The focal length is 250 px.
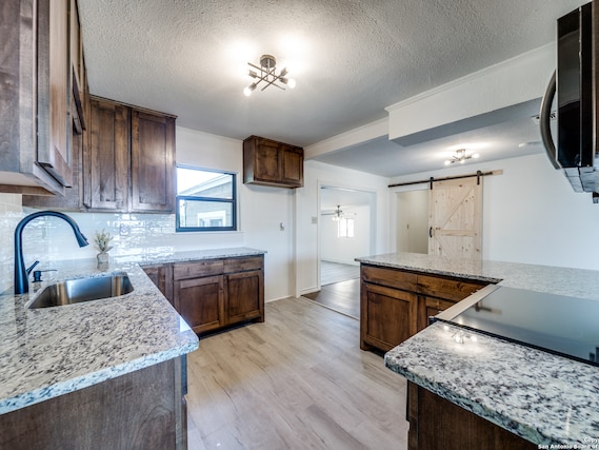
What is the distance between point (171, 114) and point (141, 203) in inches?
40.6

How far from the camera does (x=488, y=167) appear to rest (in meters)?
4.58

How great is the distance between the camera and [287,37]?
158 centimetres

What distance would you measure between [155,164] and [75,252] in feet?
3.84

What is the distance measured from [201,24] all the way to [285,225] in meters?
2.94

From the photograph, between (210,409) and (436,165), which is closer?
(210,409)

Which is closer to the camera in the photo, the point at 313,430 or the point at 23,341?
the point at 23,341

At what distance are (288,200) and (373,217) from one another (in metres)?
2.59

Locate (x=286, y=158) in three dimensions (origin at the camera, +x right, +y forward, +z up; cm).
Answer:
(-20, 363, 98)

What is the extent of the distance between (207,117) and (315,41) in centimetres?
159

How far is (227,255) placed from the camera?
279 centimetres

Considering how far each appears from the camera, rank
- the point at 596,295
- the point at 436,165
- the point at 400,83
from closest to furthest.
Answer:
the point at 596,295
the point at 400,83
the point at 436,165

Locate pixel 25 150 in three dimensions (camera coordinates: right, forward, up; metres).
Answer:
(-0.58, 0.50, 0.16)

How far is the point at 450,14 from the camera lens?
1.43 meters

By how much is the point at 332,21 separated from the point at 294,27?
0.23 meters

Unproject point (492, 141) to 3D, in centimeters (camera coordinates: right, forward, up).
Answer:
(271, 355, 117)

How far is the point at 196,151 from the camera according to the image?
125 inches

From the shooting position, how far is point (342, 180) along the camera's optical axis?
4.94 metres

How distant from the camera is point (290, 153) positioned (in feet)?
12.1

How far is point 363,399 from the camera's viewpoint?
5.88 ft

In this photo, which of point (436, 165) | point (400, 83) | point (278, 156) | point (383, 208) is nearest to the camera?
point (400, 83)

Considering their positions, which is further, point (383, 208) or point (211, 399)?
point (383, 208)

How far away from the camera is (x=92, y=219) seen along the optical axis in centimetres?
248
